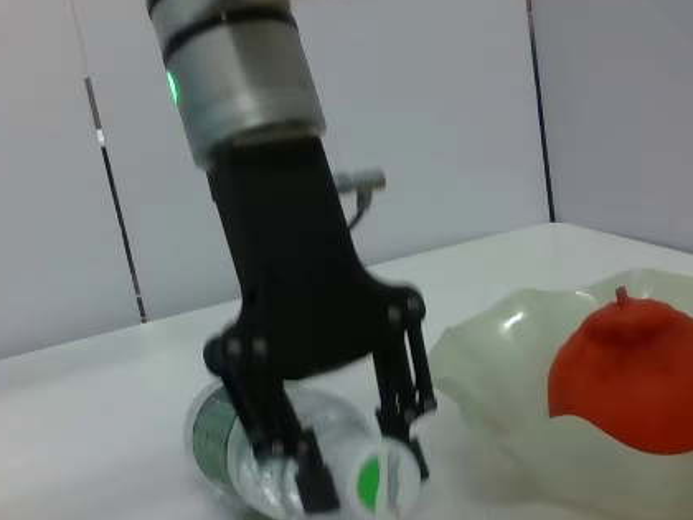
**How far away does the spot at (622, 311) sit from the point where this was shot?**
478 mm

**whats closer to the camera the spot at (583, 179) or the spot at (444, 354)**
the spot at (444, 354)

**Which is closer to the camera if you compare the spot at (75, 160) and the spot at (642, 403)?**
the spot at (642, 403)

**At what distance from the camera does the spot at (170, 9) appear?**
365 mm

**How far is the spot at (23, 273) from where the picture was taken?**
841 mm

